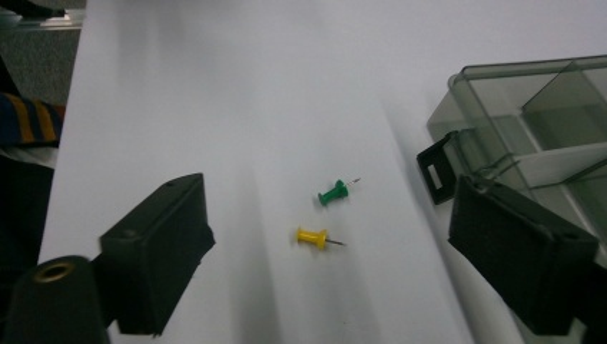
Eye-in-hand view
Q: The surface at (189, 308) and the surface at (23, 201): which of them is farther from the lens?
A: surface at (23, 201)
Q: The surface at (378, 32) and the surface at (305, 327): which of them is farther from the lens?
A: surface at (378, 32)
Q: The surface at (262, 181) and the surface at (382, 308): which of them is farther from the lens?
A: surface at (262, 181)
